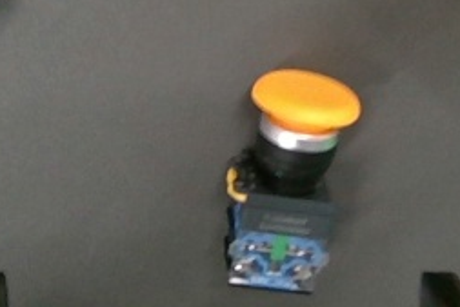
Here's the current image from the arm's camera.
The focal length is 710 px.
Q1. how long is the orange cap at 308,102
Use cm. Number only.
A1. 3.9

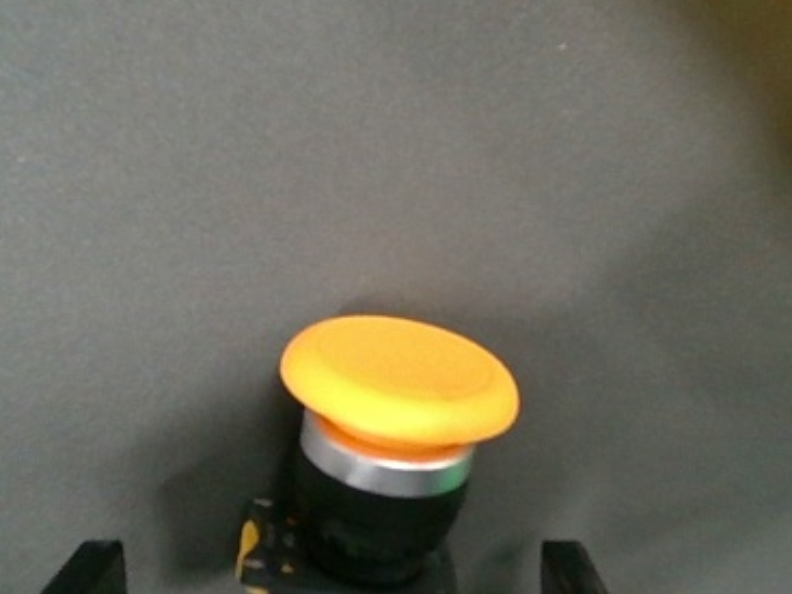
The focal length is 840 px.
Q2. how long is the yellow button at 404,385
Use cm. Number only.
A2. 4.0

